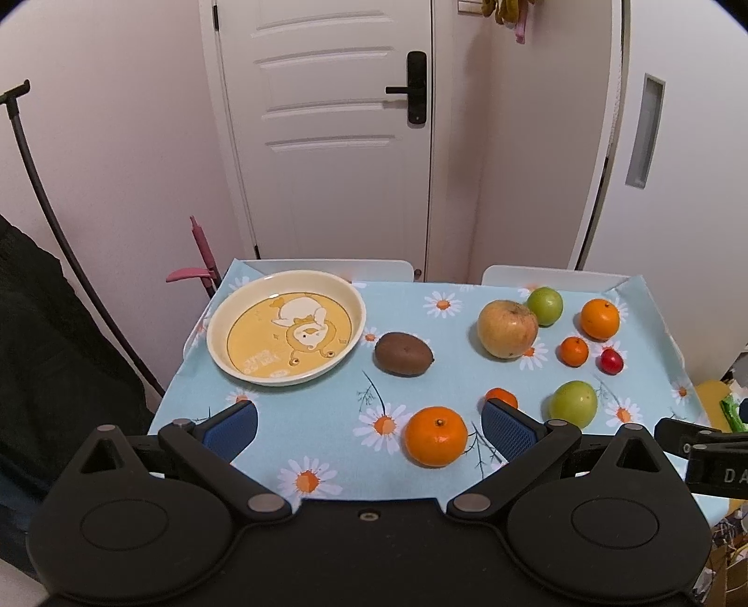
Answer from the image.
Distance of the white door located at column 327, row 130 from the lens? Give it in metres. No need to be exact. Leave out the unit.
1.12
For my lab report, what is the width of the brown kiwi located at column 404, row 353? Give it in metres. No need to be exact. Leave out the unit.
0.07
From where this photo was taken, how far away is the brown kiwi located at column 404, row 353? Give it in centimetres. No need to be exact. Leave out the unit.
37
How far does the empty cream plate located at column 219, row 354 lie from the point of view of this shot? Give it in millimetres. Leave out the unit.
384
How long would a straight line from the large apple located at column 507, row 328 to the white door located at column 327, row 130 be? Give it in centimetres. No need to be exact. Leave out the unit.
108
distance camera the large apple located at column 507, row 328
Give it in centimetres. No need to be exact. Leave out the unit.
36
